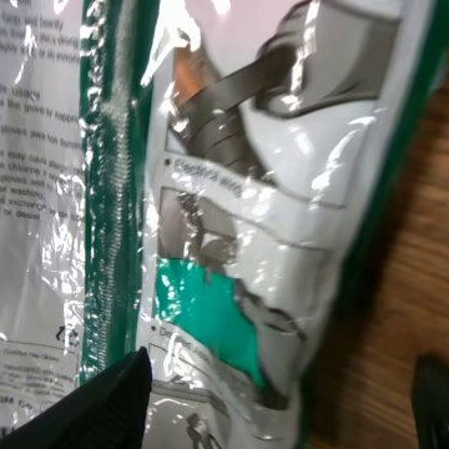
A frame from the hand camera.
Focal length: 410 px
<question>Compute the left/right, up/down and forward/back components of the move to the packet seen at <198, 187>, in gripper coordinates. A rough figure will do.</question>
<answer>It's 2 centimeters left, 4 centimeters up and 1 centimeter forward in the gripper's frame.</answer>
